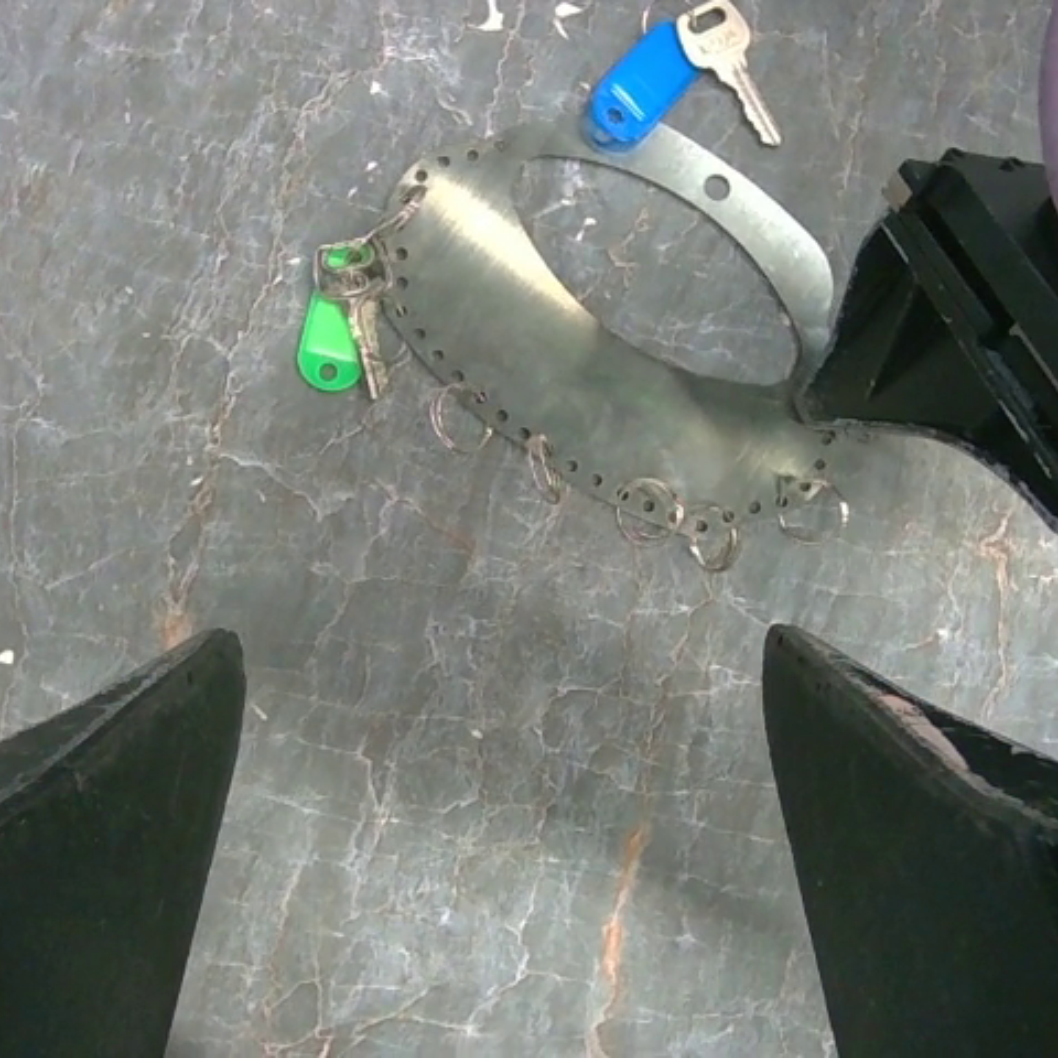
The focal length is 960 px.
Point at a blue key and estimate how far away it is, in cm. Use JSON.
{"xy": [649, 78], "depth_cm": 31.2}
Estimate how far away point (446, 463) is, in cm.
31.7
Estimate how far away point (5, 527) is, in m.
0.310
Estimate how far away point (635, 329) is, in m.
0.320
